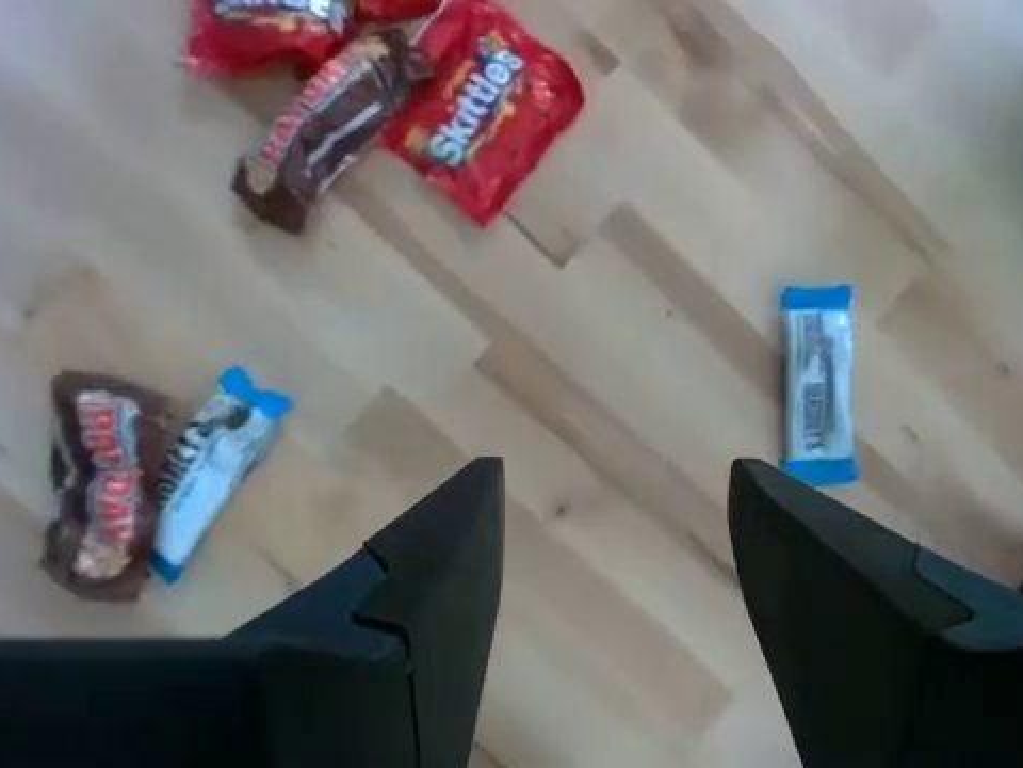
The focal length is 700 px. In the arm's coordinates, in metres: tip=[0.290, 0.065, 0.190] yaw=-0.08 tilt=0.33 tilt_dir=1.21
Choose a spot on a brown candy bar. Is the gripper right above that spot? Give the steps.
Brown candy bar: at (111, 412)
Spot straight below the gripper: (551, 398)
Gap right in the picture ≈ -0.165 m
Gap up in the picture ≈ -0.002 m
Picture right, in the arm's axes = (cos(yaw), sin(yaw)) = (cos(-0.08), sin(-0.08)) = (0.997, -0.080)
Picture up, in the arm's axes = (-sin(yaw), cos(yaw)) = (0.080, 0.997)
Move = gap right · picture right + gap up · picture up = -0.165 · (0.997, -0.080) + (-0.002) · (0.080, 0.997) = (-0.165, 0.011) m
Goal = tip + move = (0.290, 0.065) + (-0.165, 0.011) = (0.125, 0.076) m
Length of the move = √((-0.165)² + 0.011²) = 0.165 m
Lined up (within 0.02 m)? 0.165 ≥ 0.02, so no
